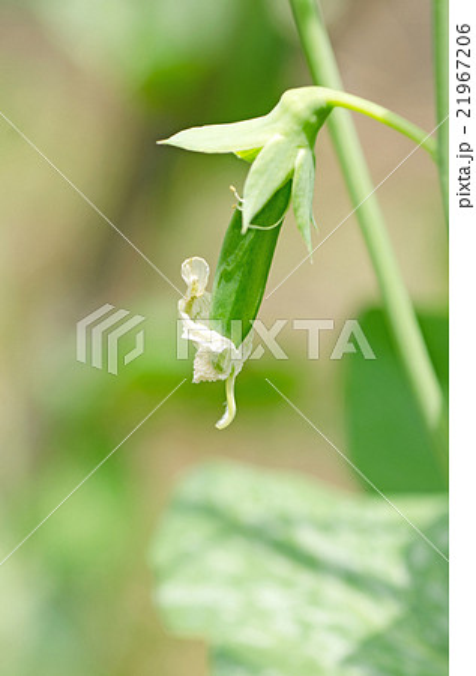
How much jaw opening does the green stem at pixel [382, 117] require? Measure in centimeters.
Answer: 0.2 cm
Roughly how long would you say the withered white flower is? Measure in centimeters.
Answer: 2.4 cm
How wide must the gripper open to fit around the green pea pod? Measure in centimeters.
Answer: 0.8 cm
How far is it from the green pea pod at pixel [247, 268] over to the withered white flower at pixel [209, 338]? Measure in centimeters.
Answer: 1.3 cm
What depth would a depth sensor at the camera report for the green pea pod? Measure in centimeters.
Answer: 23.6 cm
